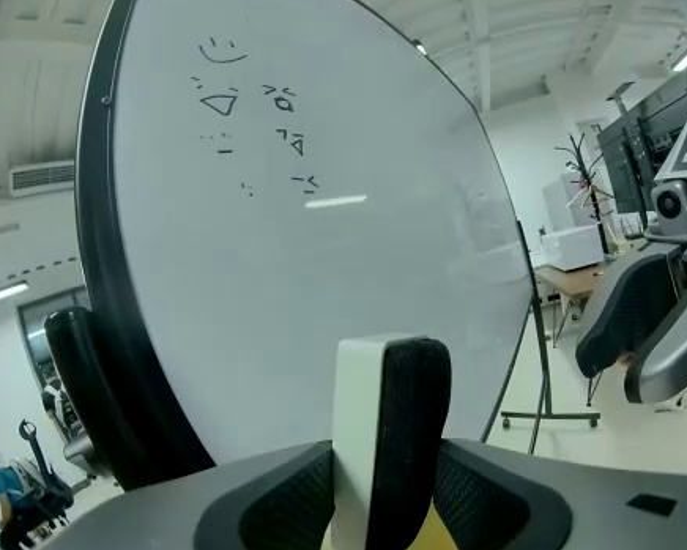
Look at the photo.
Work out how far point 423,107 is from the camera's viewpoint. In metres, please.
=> 0.396 m.
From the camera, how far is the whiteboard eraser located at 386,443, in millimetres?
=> 78 mm.
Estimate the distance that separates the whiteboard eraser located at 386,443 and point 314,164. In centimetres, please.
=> 18.9 cm.
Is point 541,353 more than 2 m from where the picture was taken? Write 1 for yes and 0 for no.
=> 0
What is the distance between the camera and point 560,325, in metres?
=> 1.761 m.
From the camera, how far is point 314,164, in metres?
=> 0.183 m.
